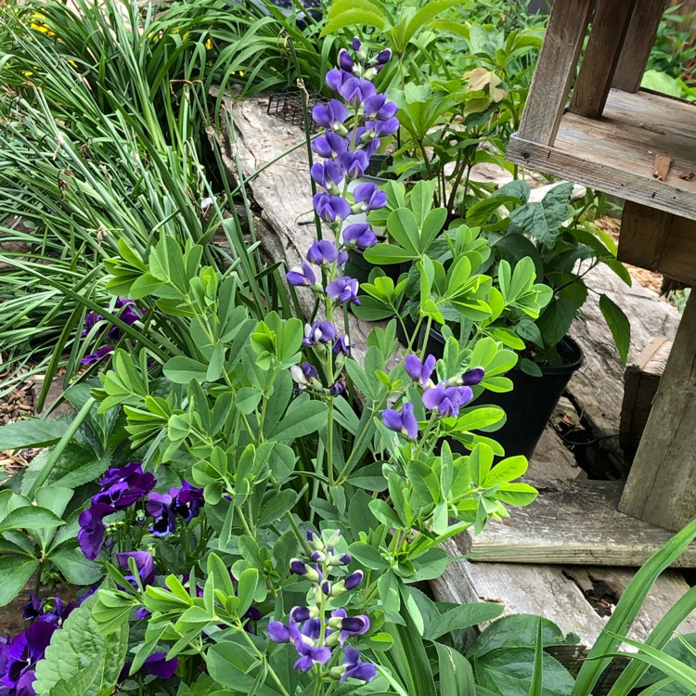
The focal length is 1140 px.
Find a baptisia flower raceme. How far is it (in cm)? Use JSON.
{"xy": [324, 620], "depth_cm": 105.8}
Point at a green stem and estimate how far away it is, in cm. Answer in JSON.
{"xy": [60, 447], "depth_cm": 140.8}
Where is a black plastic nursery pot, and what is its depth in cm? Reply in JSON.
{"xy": [526, 396], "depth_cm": 155.0}
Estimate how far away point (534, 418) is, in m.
1.571
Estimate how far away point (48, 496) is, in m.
1.403
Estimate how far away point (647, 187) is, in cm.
130.8
